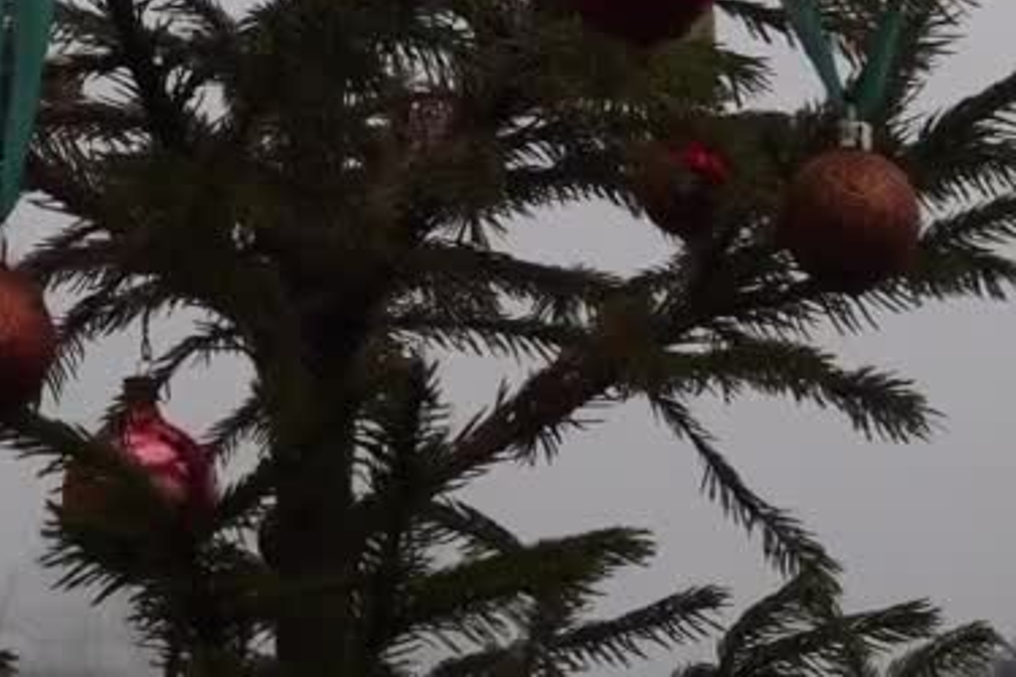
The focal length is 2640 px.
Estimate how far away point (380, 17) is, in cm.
105.9
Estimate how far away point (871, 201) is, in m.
1.013
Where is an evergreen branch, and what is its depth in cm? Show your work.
Location: (795, 383)
Edge pixels: (635, 372), (936, 415)
Span in the image = √((936 - 635)² + (415 - 372)²) = 304 px
Actual span ≈ 13.7 cm
Depth = focal length · actual span / span in the image = 2640 · 13.7 / 304 = 119.0 cm
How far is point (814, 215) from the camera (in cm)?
101.8
